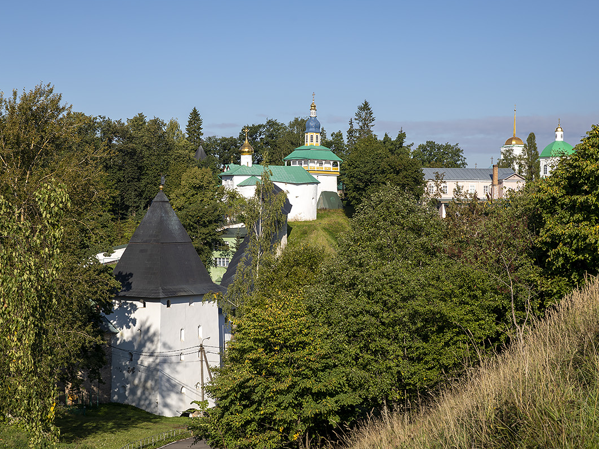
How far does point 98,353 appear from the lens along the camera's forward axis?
29389 mm

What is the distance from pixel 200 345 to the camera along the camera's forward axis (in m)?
34.3

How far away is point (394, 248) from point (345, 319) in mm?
8706

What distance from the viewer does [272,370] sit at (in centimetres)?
1907

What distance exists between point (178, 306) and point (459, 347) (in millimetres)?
16947

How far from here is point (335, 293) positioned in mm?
24635

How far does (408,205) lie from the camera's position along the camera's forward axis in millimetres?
33238

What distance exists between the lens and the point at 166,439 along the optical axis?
26935mm

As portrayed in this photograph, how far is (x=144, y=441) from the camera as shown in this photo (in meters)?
25.1

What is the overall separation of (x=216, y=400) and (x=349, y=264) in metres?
8.94

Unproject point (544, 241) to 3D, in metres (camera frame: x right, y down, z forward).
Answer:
(10.11, 0.68, 24.62)

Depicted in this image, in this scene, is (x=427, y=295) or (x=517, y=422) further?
(x=427, y=295)

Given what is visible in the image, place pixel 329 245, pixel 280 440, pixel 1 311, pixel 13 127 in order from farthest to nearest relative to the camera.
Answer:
pixel 329 245, pixel 13 127, pixel 280 440, pixel 1 311

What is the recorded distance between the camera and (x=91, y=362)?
2840 centimetres

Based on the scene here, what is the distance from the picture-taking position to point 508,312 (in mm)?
24252

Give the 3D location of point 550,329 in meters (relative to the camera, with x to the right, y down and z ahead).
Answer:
(3.45, 1.45, 8.19)

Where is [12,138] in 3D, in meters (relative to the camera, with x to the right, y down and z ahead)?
(-10.65, -3.18, 21.63)

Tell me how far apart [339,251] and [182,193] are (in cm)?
3819

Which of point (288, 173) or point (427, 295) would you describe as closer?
point (427, 295)

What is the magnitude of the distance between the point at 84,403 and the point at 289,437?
18266mm

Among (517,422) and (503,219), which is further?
(503,219)

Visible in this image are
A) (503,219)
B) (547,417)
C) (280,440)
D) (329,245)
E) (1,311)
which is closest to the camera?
(547,417)

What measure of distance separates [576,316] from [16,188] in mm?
15715
